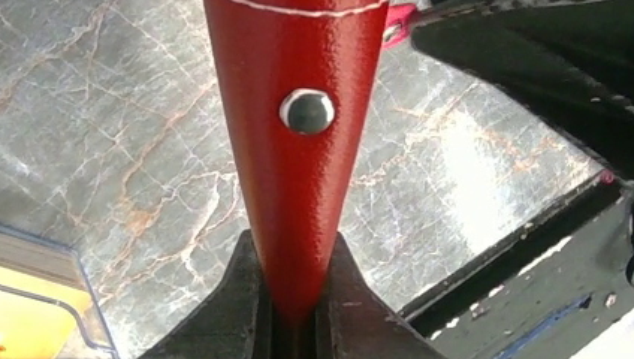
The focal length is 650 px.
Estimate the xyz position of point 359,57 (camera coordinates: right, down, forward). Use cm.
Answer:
(0.5, -1.4, 7.2)

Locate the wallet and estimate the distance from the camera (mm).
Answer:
(296, 27), 68 mm

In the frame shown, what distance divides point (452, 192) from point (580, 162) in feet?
0.314

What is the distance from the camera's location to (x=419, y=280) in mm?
354

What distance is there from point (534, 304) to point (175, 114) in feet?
0.920

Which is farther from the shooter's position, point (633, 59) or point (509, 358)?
point (509, 358)

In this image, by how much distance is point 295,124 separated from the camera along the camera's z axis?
76mm

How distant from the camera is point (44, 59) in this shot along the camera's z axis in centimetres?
21.2

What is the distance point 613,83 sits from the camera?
15.6 cm

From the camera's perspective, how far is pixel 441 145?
318 millimetres

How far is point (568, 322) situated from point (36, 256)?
0.352 metres

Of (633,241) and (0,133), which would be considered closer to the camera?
(0,133)

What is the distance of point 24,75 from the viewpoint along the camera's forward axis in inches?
8.31

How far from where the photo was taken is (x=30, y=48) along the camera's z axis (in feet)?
0.683

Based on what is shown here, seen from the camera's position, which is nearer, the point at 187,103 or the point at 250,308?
the point at 250,308

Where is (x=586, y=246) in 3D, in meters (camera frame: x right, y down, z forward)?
(0.173, 0.043, 0.419)

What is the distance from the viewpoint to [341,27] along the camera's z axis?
0.225ft
